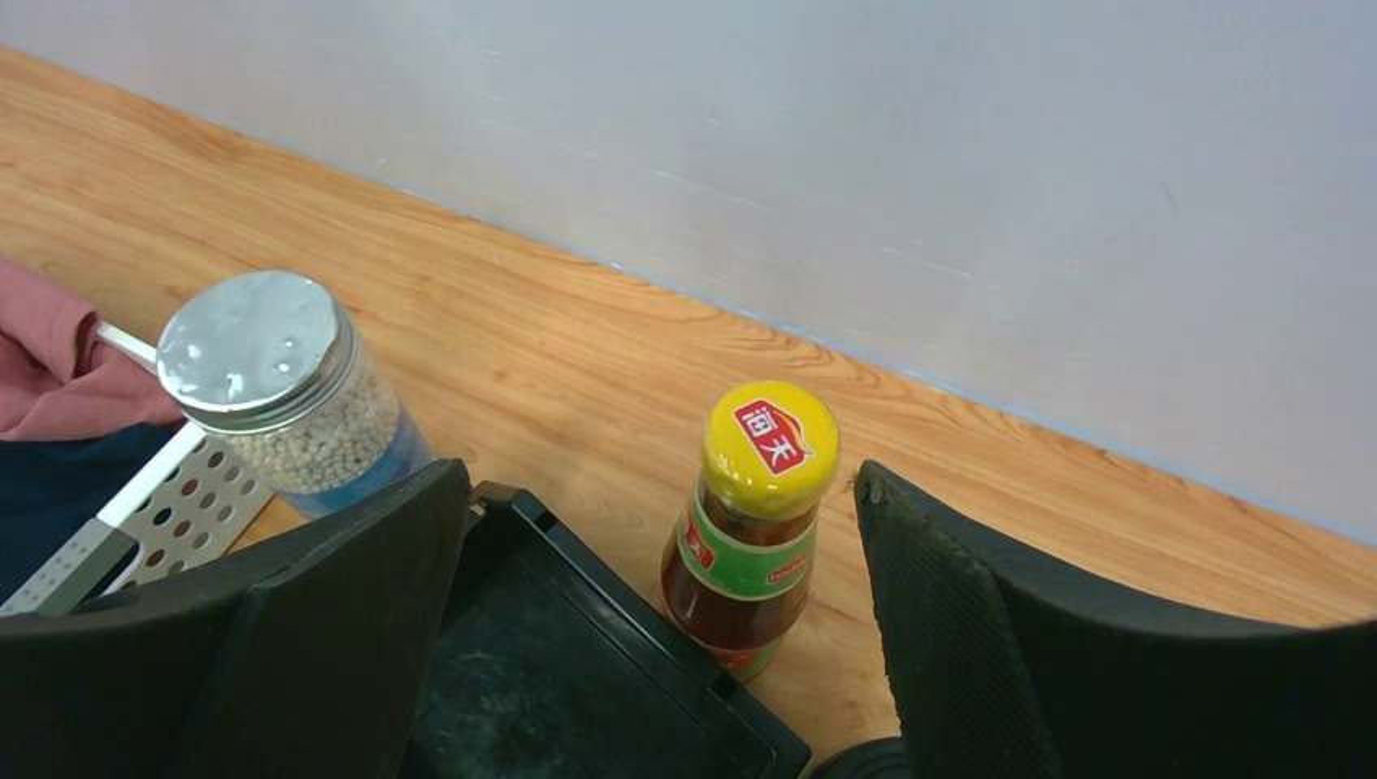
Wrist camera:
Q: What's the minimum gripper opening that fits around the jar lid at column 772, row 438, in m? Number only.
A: 0.031
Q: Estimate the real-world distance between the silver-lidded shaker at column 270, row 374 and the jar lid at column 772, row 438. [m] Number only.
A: 0.160
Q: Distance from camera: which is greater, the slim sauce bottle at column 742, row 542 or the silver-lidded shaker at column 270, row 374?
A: silver-lidded shaker
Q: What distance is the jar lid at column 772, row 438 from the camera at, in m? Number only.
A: 0.162
